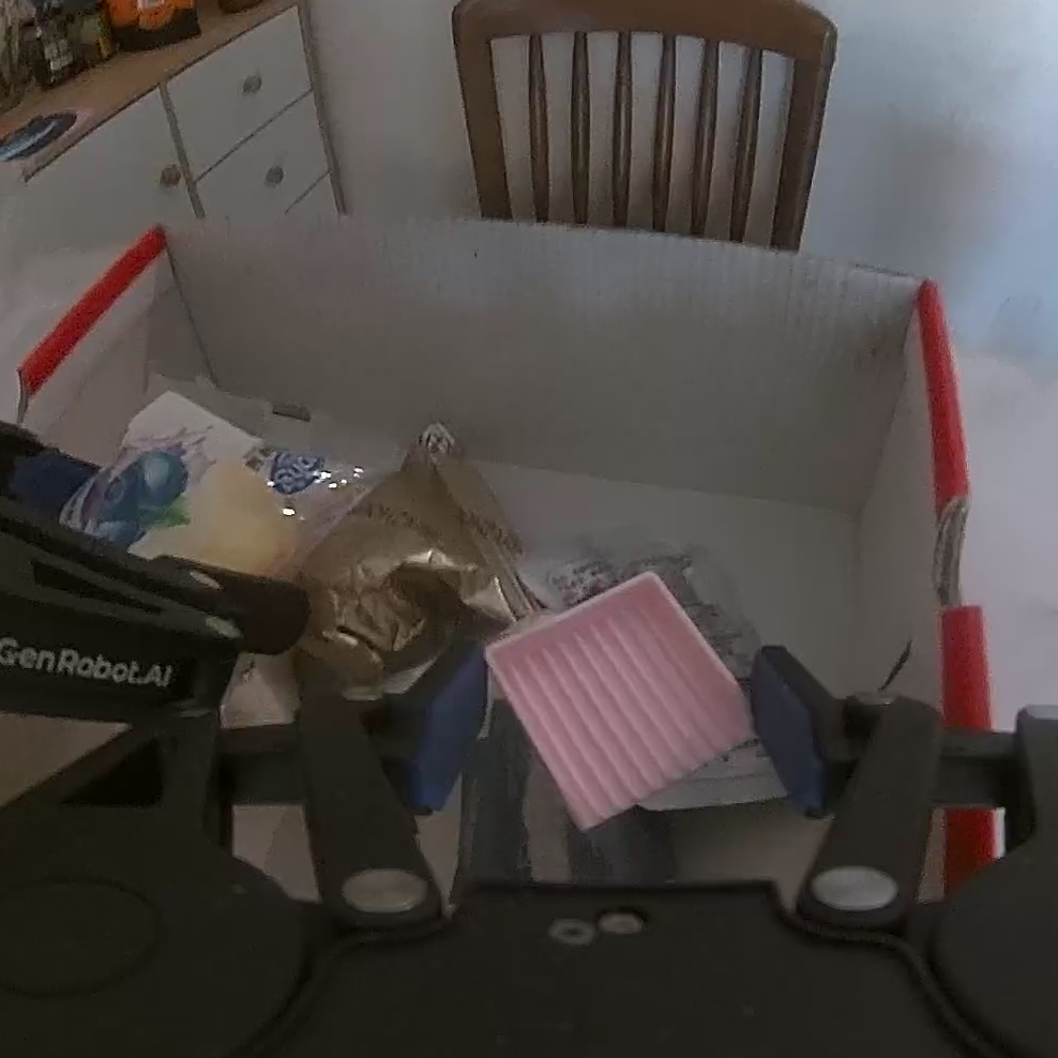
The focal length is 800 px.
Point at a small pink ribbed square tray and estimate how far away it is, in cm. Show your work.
Location: (619, 692)
Edges: (531, 741), (707, 645)
Apparent span = √((707 − 531)² + (741 − 645)²) = 200 px
Real span ≈ 3.8 cm
Depth = focal length × real span / apparent span = 800 × 3.8 / 200 = 15.2 cm
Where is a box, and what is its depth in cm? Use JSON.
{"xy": [761, 407], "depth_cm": 26.6}
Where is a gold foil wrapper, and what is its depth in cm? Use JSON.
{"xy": [417, 567], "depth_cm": 23.0}
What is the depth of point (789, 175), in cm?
90.2
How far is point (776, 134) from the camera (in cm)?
89.3
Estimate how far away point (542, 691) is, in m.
0.144
